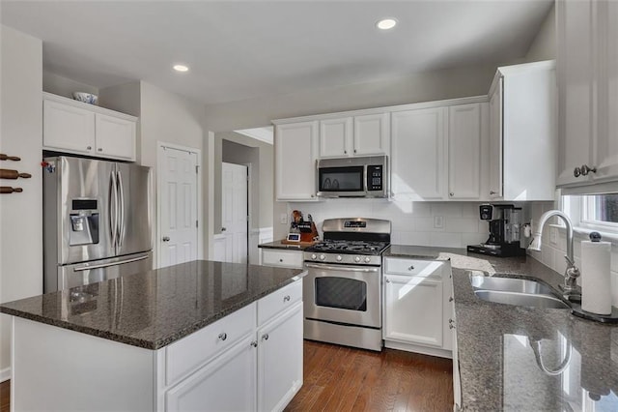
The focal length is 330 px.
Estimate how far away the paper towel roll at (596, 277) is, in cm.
119.6
